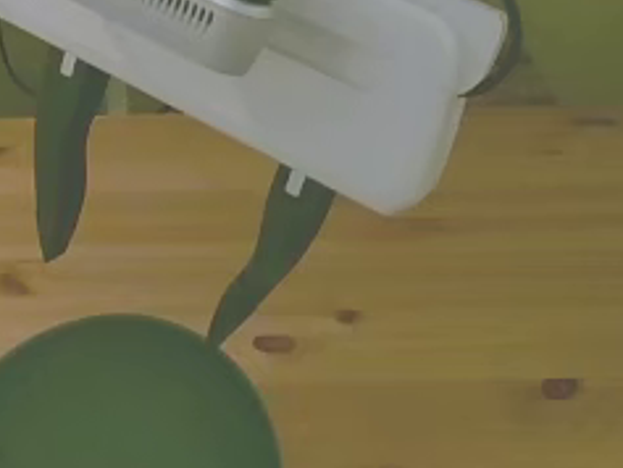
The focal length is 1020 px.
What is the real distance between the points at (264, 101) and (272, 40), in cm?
2.2
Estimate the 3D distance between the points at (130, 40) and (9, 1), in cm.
6.0
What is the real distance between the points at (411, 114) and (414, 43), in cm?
2.4
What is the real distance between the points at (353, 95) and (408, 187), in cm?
3.7
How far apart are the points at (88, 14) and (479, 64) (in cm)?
15.2
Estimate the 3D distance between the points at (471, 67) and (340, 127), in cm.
4.9
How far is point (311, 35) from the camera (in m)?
0.360
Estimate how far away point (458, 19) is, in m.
0.340
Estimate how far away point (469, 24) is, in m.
0.345
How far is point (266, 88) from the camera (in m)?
0.370
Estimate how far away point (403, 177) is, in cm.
35.4
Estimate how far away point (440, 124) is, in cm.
34.7
